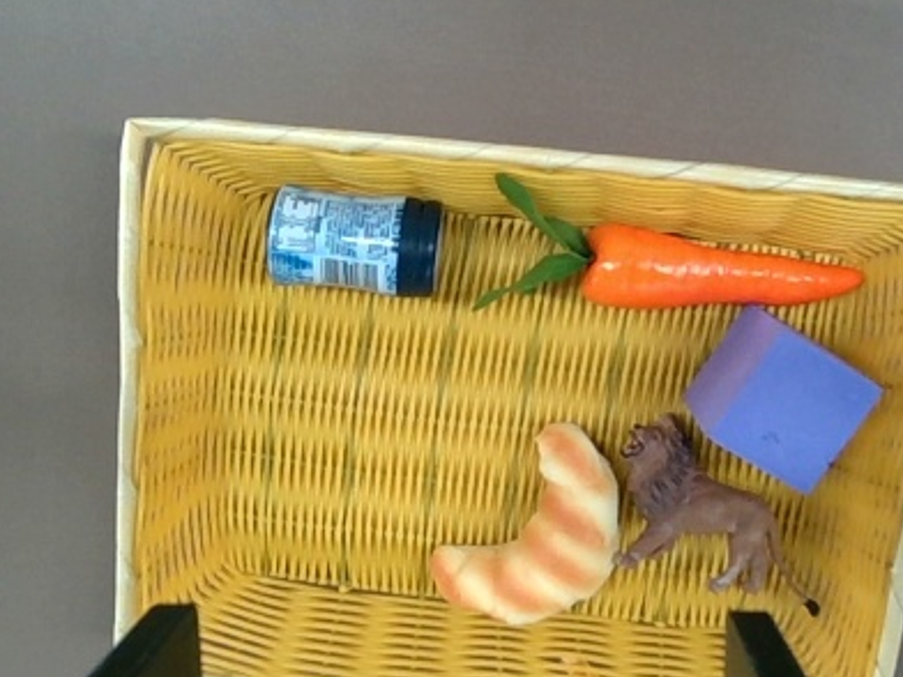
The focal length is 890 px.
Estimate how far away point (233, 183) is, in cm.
43.5
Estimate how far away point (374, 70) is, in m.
0.447
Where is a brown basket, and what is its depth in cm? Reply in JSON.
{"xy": [319, 438], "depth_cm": 47.8}
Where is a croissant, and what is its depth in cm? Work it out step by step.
Location: (521, 579)
Endpoints: (480, 610), (609, 466)
Size in pixels = √((609 − 480)² + (610 − 466)²) = 193 px
Actual size ≈ 10.3 cm
Depth = focal length × actual size ÷ size in pixels = 890 × 10.3 ÷ 193 = 47.5 cm
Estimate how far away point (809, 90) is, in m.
0.445
